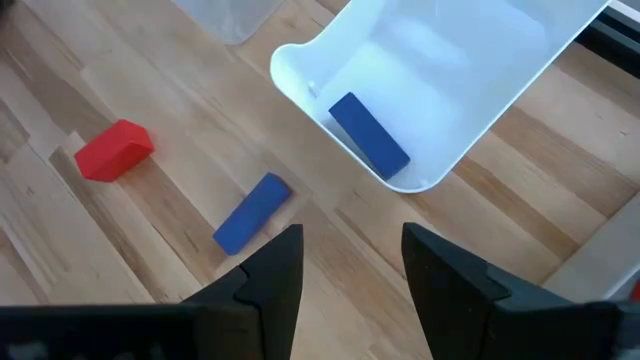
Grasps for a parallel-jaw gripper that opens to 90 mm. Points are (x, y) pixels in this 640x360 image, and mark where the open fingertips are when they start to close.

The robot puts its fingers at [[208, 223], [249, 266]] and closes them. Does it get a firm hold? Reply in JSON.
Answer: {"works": true}

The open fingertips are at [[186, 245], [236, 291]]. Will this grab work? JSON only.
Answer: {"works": false, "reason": "misses"}

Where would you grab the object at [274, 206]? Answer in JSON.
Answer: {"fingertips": [[237, 197], [272, 232]]}

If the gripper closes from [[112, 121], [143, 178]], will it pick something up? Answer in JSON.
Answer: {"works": true}

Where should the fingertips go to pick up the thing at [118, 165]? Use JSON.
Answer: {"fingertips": [[93, 185], [155, 129]]}

